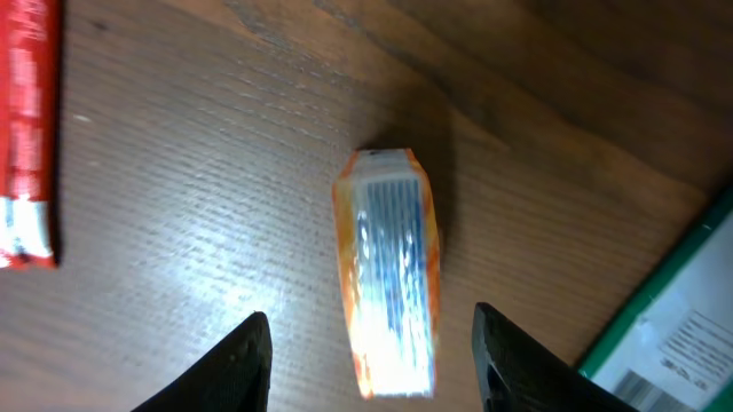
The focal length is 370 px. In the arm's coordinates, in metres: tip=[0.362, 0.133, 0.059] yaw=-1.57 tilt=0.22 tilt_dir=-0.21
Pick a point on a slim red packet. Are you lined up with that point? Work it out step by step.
Slim red packet: pixel (29, 24)
Spot straight below the gripper: (360, 315)
Error right in the picture ≈ -0.112 m
Error up in the picture ≈ 0.087 m
Picture right, in the arm's axes = (cos(yaw), sin(yaw)) = (cos(-1.57), sin(-1.57)) = (0.001, -1.000)
Picture up, in the arm's axes = (-sin(yaw), cos(yaw)) = (1.000, 0.001)
Move = error right * picture right + error up * picture up = -0.112 * (0.001, -1.000) + 0.087 * (1.000, 0.001) = (0.087, 0.112) m
Target = tip + move = (0.362, 0.133) + (0.087, 0.112) = (0.449, 0.245) m
Length of the move = sqrt(0.087^2 + 0.112^2) = 0.142 m
Lined up (within 0.02 m)? 0.142 >= 0.02, so no
